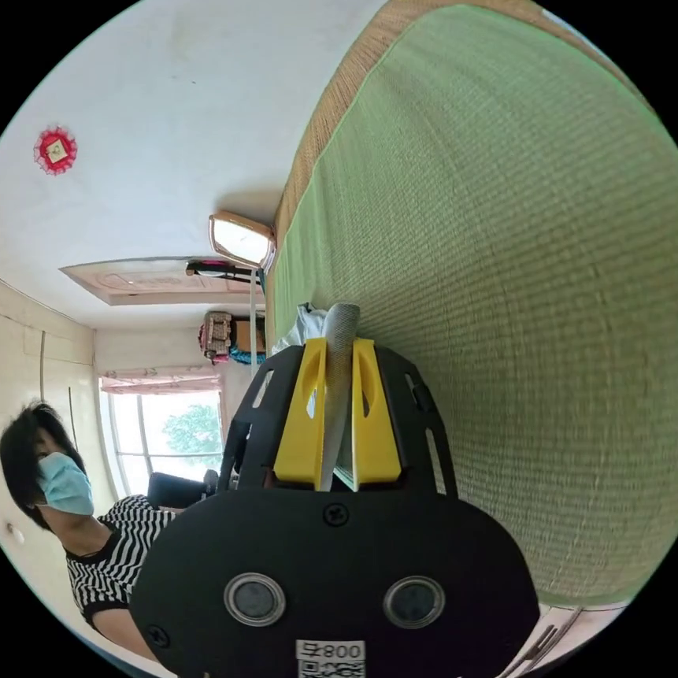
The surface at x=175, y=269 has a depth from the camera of 148 centimetres.
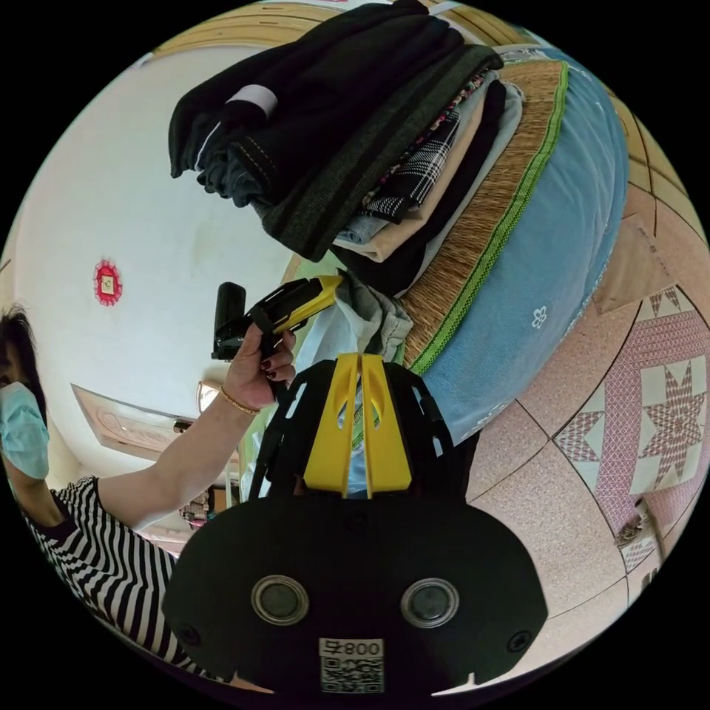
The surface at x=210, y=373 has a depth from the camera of 127 centimetres.
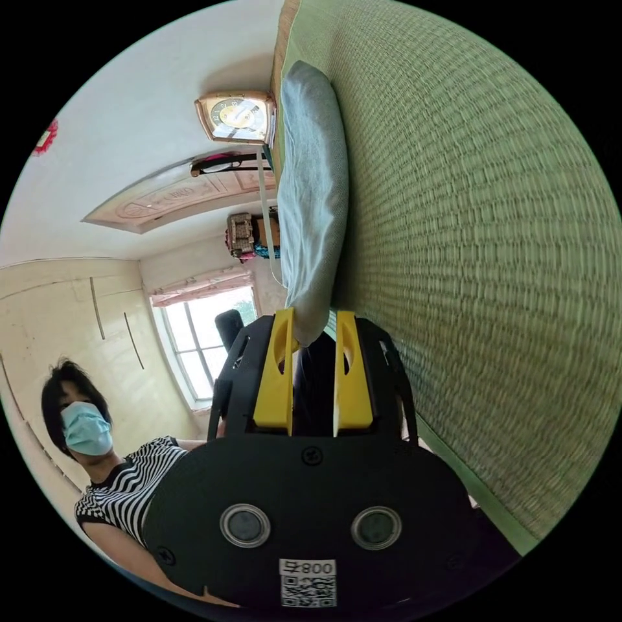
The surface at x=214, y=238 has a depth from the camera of 275 centimetres.
